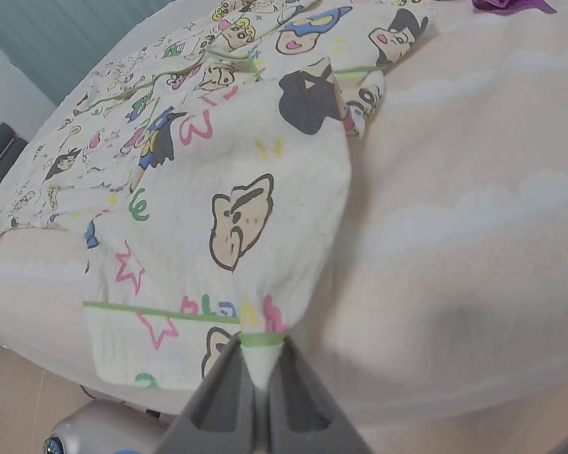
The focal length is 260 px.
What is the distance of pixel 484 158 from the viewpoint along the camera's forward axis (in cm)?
9.2

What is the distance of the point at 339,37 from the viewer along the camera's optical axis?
0.13 metres

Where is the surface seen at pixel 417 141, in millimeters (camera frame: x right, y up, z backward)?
(61, 37, -107)

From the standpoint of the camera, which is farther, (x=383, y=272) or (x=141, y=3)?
(x=141, y=3)

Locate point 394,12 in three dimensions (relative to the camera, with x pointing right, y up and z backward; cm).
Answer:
(7.5, 13.3, -12.7)

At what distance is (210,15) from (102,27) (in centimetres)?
171.7

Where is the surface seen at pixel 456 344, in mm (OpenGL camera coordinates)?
(56, -39, -74)

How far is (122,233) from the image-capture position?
0.383 ft

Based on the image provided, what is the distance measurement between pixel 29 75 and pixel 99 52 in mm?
783

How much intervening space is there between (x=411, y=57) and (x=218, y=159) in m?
0.14

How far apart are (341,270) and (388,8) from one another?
0.540 feet

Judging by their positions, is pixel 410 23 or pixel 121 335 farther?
pixel 410 23

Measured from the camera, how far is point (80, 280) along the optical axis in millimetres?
138

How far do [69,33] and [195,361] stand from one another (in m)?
2.30

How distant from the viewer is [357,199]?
0.10 metres

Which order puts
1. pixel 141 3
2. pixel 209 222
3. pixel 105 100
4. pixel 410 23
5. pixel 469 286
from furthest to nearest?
1. pixel 141 3
2. pixel 105 100
3. pixel 410 23
4. pixel 209 222
5. pixel 469 286

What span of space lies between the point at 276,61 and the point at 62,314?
0.22 m

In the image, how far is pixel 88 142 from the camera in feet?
0.82

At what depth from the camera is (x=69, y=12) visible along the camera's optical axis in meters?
1.02

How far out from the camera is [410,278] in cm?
8.5

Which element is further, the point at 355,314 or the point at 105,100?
the point at 105,100

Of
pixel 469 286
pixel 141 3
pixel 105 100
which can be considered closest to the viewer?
pixel 469 286

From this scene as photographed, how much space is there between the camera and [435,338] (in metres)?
0.08
